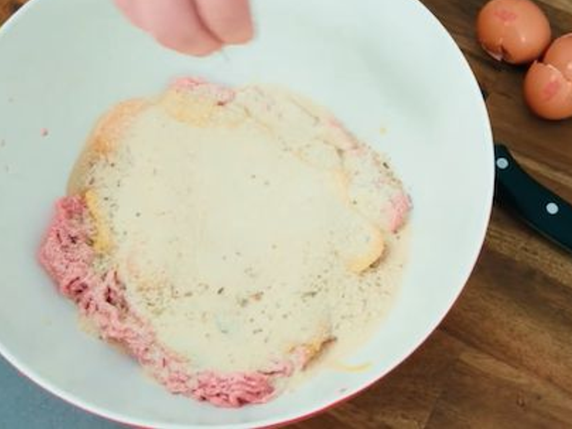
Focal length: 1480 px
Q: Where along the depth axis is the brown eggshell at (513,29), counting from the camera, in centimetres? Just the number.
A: 85.9
